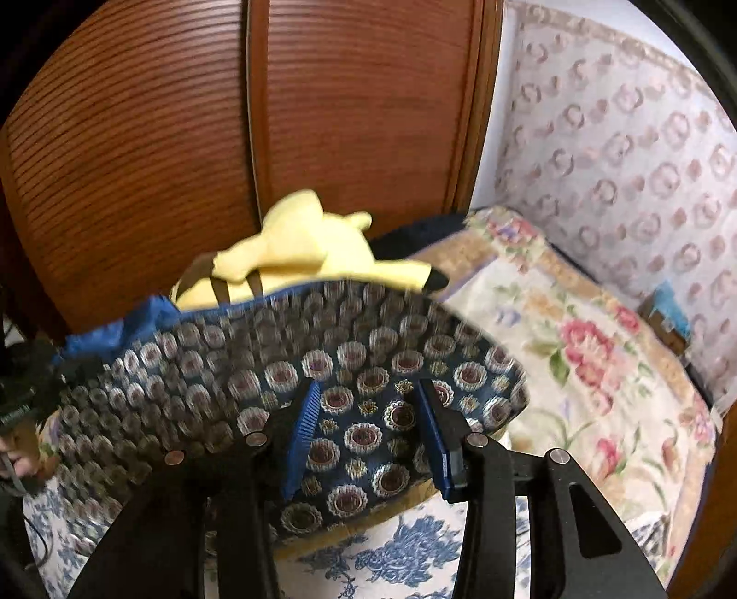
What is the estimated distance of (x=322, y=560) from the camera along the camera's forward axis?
142mm

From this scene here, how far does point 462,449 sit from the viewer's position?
71mm

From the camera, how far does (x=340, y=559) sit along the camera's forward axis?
14.4 centimetres

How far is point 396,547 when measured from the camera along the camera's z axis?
14.9 cm

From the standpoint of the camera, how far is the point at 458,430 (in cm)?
8.0

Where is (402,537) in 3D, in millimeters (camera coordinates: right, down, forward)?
(24, 149, 154)

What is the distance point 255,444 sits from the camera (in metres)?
0.073

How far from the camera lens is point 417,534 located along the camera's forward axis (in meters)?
0.155

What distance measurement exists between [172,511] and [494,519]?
0.074 metres

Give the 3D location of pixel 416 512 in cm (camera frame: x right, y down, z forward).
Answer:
(3.4, 13.5, 16.6)

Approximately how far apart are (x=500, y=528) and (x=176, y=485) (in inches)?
3.08

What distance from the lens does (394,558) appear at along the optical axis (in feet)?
0.472

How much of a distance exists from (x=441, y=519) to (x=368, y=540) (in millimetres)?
53

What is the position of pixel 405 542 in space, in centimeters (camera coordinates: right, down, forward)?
(2.6, 15.2, 15.2)

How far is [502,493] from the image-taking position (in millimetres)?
53
